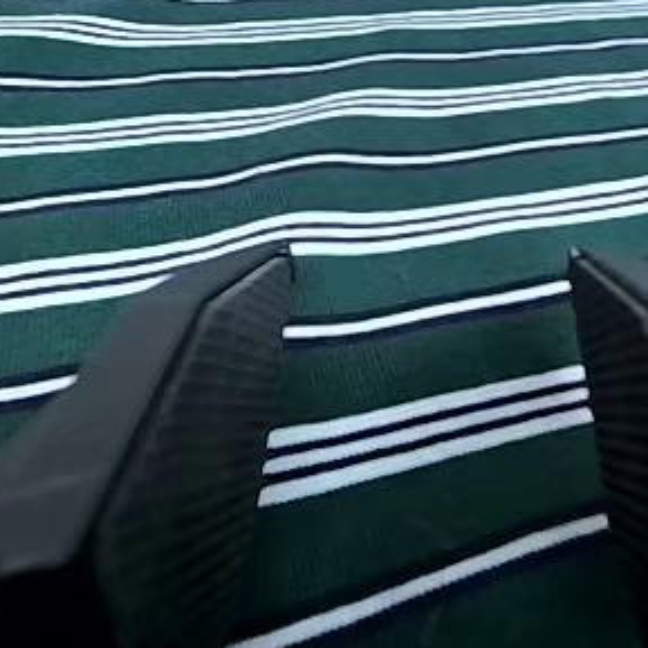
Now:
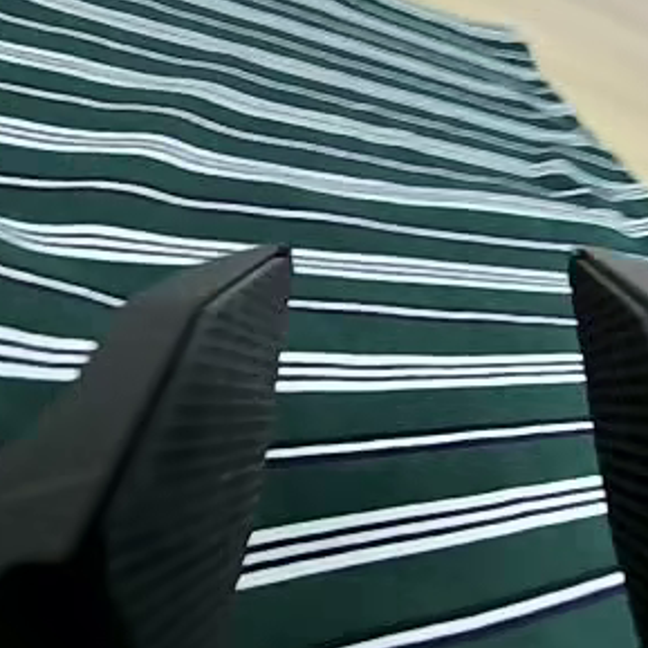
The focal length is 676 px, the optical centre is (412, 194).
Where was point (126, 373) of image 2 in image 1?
on the gripper
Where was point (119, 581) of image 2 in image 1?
on the gripper
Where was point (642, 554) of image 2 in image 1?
on the gripper
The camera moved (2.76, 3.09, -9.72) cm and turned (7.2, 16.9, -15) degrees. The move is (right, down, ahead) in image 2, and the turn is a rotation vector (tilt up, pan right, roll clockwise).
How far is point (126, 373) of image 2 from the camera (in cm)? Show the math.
Same point in image 1: it moves with the camera, so can't triangulate
Depth by eye ≈ 6.4 cm
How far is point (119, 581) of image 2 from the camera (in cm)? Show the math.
Same point in image 1: it moves with the camera, so can't triangulate
Depth by eye ≈ 5.2 cm
